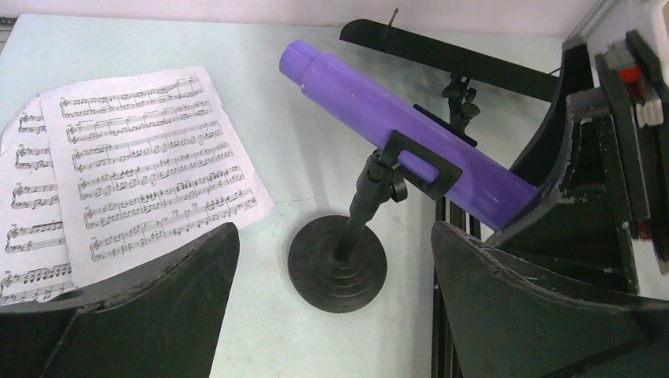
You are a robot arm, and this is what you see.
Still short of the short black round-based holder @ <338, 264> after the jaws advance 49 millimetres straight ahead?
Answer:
Yes.
